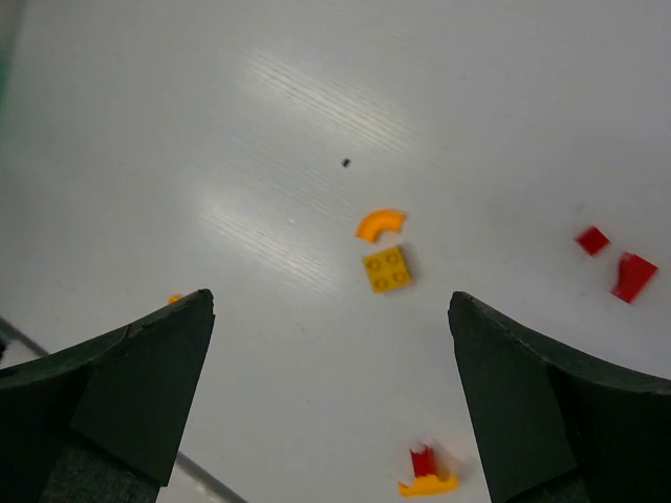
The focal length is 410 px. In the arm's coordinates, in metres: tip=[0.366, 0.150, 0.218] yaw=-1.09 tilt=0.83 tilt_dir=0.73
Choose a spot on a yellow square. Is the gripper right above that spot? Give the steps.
Yellow square: pixel (386, 268)
Where the gripper would land: (404, 251)
Offset right in the picture ≈ -0.012 m
Offset up in the picture ≈ -0.013 m
Picture right, in the arm's axes = (cos(yaw), sin(yaw)) = (cos(-1.09), sin(-1.09)) = (0.462, -0.887)
Picture up, in the arm's axes = (-sin(yaw), cos(yaw)) = (0.887, 0.462)
Move = offset right · picture right + offset up · picture up = -0.012 · (0.462, -0.887) + (-0.013) · (0.887, 0.462) = (-0.017, 0.005) m
Goal = tip + move = (0.366, 0.150) + (-0.017, 0.005) = (0.349, 0.155) m
Length of the move = √((-0.017)² + 0.005²) = 0.018 m
Lined up (within 0.02 m)? 0.018 < 0.02, so yes
